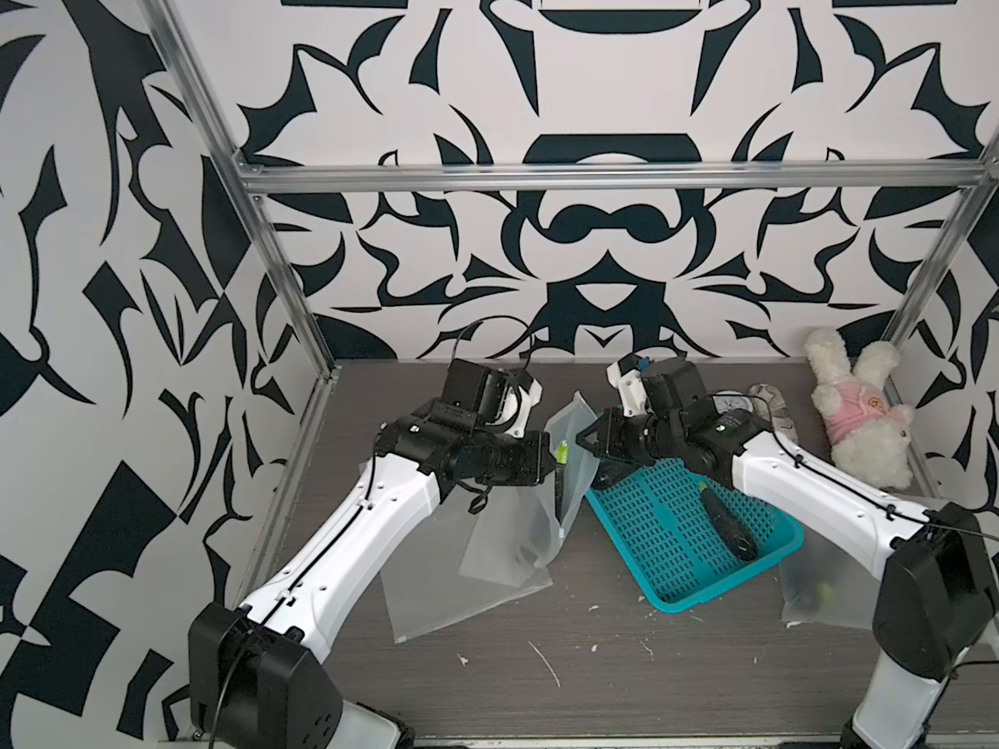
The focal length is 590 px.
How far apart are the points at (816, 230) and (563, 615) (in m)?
0.79
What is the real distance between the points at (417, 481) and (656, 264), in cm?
72.9
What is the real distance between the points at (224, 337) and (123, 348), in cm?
21.3
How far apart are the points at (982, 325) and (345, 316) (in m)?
1.15
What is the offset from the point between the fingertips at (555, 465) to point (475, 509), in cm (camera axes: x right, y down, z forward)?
-8.7, 4.2, -12.4
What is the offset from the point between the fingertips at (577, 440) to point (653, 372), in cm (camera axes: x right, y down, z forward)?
8.8, -8.3, -17.2
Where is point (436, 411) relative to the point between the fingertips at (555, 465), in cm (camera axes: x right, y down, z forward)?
-11.7, -7.0, -18.3
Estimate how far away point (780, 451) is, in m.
0.59
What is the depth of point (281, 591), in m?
0.44
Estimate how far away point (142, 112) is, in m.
0.77
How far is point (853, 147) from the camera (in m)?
0.93
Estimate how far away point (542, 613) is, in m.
0.90
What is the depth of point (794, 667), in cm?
84.9
